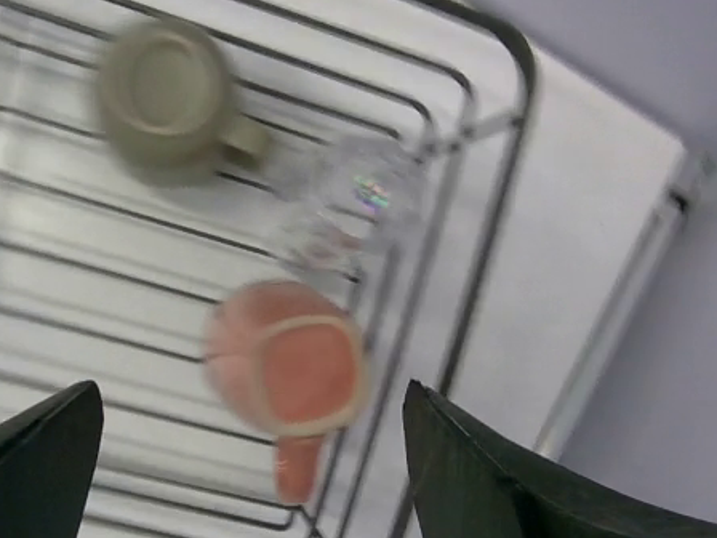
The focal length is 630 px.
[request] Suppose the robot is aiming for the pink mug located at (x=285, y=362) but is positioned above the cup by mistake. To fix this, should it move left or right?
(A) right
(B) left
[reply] (A)
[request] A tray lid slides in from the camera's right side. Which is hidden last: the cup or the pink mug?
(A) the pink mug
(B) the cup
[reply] (B)
